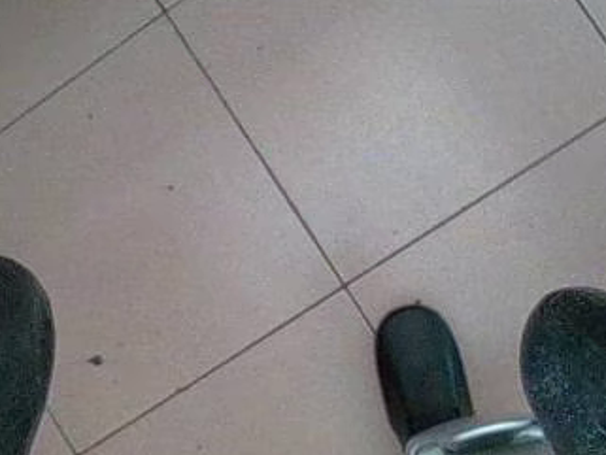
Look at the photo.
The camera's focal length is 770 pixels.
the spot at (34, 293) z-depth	9.5 cm
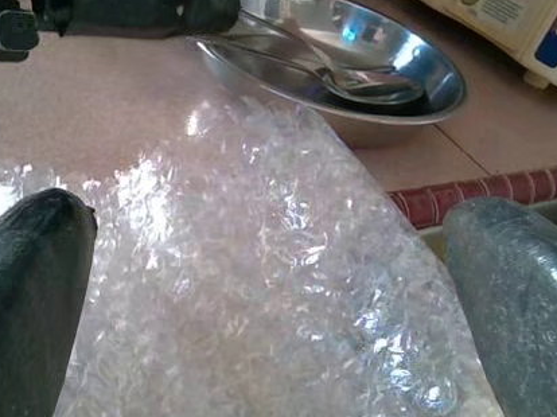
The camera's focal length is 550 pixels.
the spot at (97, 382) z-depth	12.3 cm
